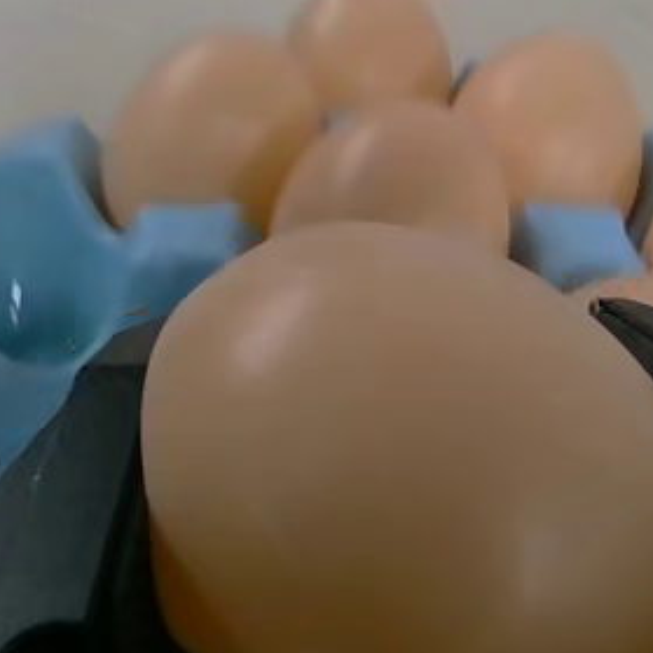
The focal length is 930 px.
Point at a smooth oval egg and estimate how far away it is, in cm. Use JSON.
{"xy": [399, 162], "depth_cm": 15.7}
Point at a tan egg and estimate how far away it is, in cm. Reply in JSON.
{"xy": [434, 534], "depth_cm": 6.2}
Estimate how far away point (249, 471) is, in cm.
6.4
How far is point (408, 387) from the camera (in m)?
0.065
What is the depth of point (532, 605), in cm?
6.1
